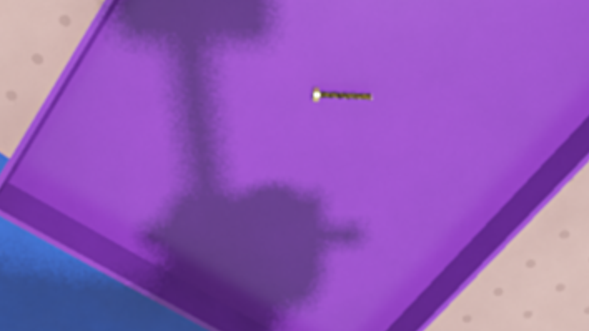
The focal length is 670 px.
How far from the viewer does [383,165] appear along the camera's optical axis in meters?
0.363

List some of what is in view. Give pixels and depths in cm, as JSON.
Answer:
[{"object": "tray", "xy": [388, 0], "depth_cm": 32.4}, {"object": "bolt", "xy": [340, 95], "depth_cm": 34.0}]

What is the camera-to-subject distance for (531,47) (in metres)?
0.333

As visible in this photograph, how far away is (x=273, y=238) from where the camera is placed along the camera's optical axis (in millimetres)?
384

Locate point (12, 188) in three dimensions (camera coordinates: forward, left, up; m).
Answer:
(0.368, 0.152, -0.012)

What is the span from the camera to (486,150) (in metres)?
0.359

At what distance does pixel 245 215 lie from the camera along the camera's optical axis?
0.378 m

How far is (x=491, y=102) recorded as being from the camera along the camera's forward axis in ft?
1.137

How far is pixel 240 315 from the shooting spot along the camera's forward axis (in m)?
0.405

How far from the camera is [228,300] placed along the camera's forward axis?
40.3 centimetres
